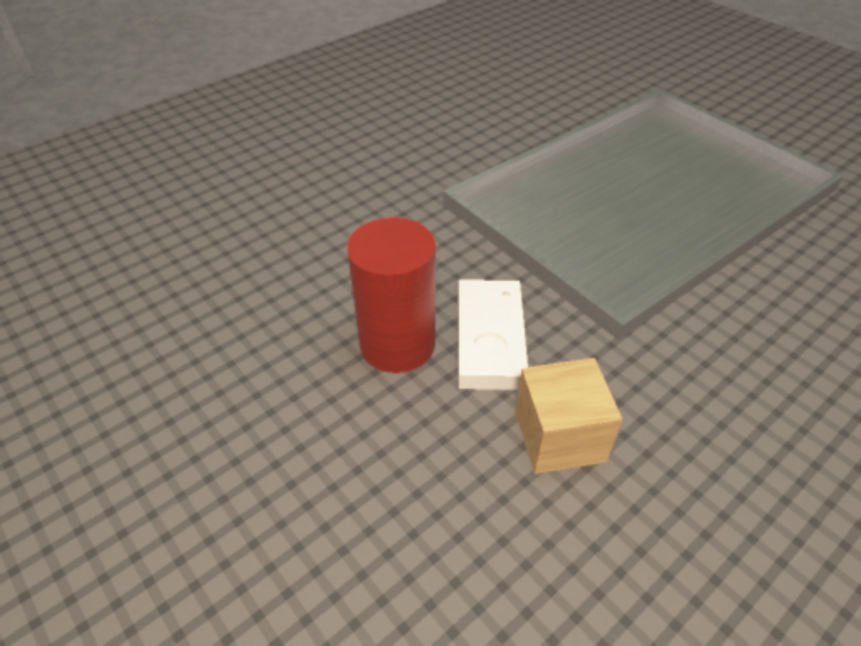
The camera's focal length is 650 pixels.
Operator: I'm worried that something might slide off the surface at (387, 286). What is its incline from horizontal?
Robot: 90 deg
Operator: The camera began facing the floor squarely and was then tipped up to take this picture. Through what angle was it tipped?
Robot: 43 deg
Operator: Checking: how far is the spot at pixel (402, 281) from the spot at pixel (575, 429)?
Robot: 10.3 centimeters
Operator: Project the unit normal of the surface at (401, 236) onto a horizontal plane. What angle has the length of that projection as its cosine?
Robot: 90 deg
